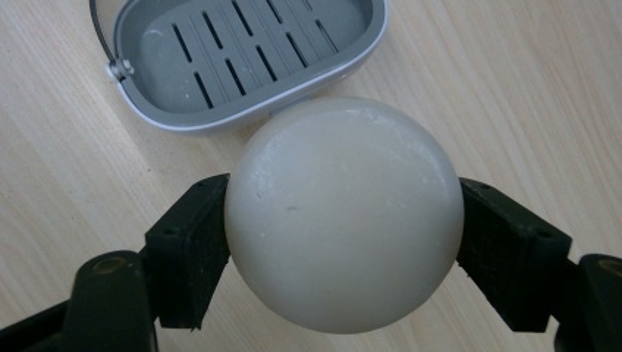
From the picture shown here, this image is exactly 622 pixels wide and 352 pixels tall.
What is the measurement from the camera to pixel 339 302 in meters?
0.080

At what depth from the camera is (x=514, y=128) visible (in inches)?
8.65

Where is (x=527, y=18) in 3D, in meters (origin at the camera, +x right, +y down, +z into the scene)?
(0.148, -0.107, 0.216)

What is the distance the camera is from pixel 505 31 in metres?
0.214

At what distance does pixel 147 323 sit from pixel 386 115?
0.065 meters

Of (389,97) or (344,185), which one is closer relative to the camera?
(344,185)

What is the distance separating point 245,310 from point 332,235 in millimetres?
150

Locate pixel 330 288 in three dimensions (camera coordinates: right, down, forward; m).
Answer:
(0.005, 0.028, 0.079)

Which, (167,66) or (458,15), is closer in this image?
(167,66)

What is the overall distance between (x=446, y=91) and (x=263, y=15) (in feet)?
0.421

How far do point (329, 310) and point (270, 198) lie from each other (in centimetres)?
3.2

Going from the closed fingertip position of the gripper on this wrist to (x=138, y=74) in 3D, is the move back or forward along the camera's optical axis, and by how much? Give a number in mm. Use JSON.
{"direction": "forward", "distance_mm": 34}

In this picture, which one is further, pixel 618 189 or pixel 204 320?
pixel 618 189

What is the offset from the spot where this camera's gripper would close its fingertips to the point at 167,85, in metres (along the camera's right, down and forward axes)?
(-0.076, -0.049, 0.037)

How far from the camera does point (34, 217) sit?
18.1 cm

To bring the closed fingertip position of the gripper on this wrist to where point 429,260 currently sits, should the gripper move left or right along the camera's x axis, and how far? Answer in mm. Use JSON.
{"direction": "right", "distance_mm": 21}

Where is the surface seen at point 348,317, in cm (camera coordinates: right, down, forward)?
(1.0, 3.6, 8.0)

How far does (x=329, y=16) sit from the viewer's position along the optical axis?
15.5 centimetres

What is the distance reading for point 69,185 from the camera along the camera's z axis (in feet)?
0.598

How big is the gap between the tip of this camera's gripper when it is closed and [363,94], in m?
0.111

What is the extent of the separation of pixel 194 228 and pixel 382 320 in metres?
0.052

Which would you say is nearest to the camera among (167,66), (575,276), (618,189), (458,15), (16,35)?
(575,276)

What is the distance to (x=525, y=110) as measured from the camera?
0.220 metres

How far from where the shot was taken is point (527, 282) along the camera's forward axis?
0.223 ft

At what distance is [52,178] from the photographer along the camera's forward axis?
0.593 feet

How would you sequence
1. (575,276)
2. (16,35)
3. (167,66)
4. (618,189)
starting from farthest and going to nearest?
(618,189) → (16,35) → (167,66) → (575,276)

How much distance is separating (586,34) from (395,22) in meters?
0.141
